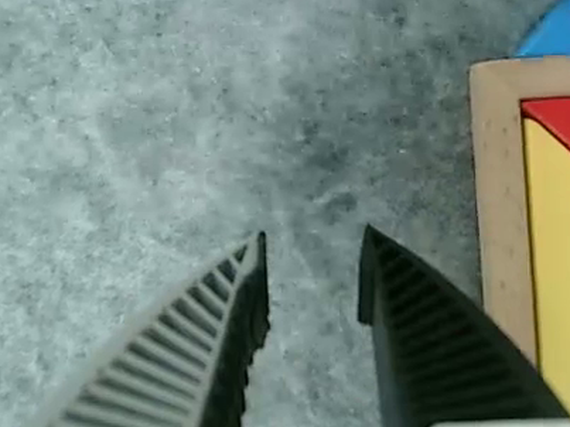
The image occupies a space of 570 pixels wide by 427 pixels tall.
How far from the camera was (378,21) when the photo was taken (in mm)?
159

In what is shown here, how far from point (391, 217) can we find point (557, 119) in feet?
0.156

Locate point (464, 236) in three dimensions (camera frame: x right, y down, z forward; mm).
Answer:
(46, 6, 162)

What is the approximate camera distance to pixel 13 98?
164 mm

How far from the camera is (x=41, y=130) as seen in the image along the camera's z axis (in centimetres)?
16.4

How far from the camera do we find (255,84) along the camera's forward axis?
16.1 centimetres

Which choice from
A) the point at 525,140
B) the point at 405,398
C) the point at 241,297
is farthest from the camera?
the point at 525,140

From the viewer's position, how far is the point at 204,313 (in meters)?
0.105

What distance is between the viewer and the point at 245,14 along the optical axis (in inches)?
6.30

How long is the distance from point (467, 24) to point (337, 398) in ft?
0.332

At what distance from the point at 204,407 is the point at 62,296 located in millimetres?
92

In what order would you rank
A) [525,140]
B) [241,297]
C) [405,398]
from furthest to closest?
[525,140] > [241,297] > [405,398]

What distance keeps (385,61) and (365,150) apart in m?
0.023

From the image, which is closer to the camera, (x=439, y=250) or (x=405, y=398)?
(x=405, y=398)

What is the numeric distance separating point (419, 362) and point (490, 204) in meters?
0.070

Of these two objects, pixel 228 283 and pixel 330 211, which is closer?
pixel 228 283

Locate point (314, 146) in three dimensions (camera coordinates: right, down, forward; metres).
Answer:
(0.007, -0.017, 0.161)

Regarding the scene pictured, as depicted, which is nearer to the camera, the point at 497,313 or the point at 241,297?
the point at 241,297

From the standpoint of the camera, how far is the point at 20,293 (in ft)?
0.548

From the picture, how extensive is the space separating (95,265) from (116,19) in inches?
2.43

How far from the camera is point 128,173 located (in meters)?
0.164

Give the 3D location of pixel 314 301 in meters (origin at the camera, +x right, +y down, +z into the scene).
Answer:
(0.008, 0.022, 0.164)

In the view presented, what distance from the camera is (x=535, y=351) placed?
0.505ft
